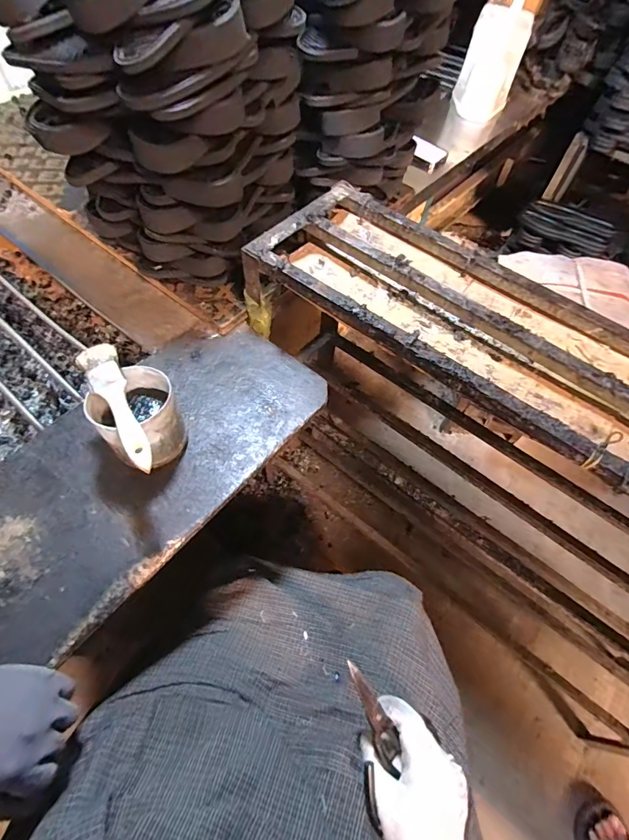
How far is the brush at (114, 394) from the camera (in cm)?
42.8
